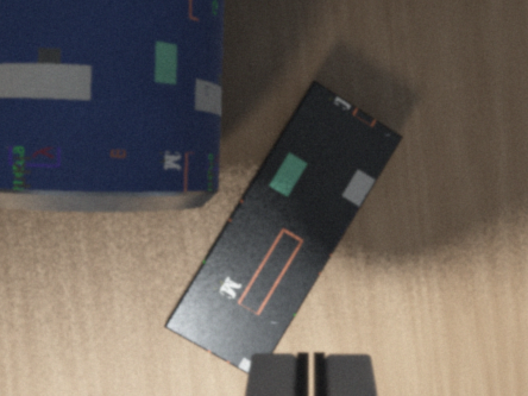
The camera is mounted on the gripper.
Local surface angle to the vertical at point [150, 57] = 60 degrees
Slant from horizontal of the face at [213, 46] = 71 degrees
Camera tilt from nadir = 5 degrees
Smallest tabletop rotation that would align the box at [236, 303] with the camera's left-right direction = 59 degrees
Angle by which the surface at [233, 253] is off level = 0 degrees
